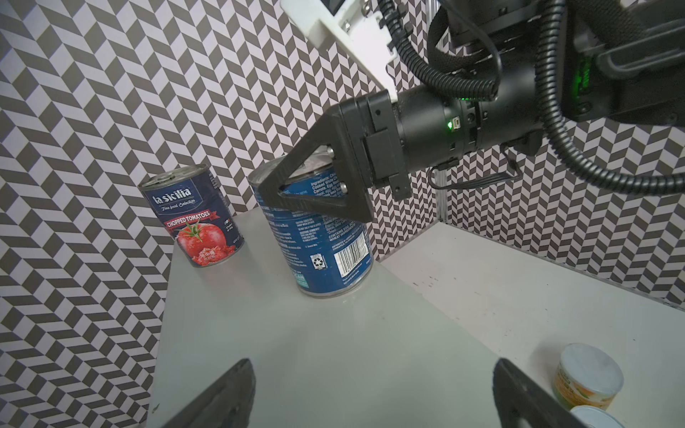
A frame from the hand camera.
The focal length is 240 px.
**Estimate the camera's range to the surface at (439, 18). No need to be exact. Reply in plain English.**
I'd estimate 0.18 m.

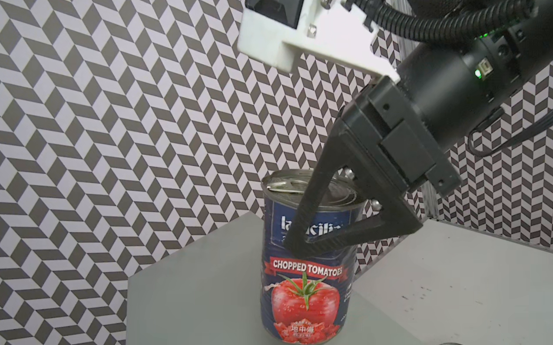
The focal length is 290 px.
**Estimate the camera's range to the surface at (220, 198). No need to be exact. Reply in plain English.**
I'd estimate 0.65 m.

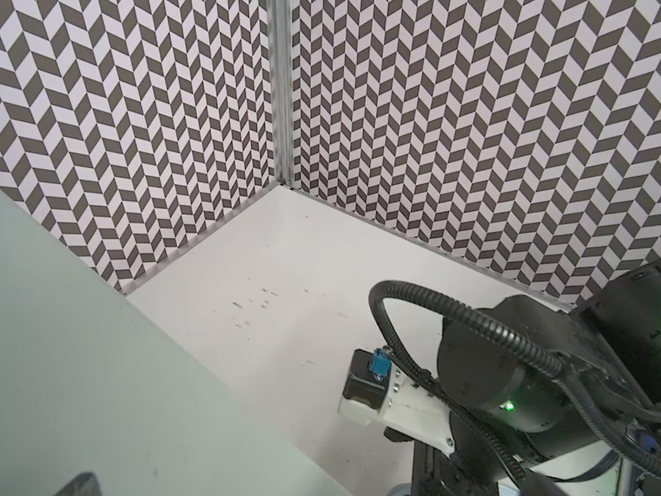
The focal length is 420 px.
**Estimate the camera's range to the surface at (377, 37). No need to be exact. Reply in plain English.**
I'd estimate 0.73 m.

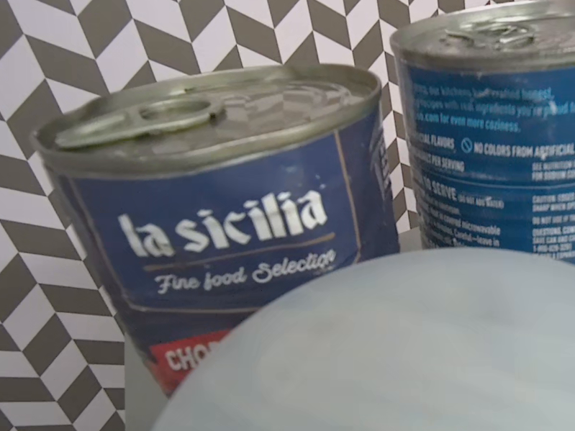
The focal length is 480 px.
**Estimate the camera's range to the surface at (252, 197). No need to be exact. Reply in plain English.**
I'd estimate 0.10 m.

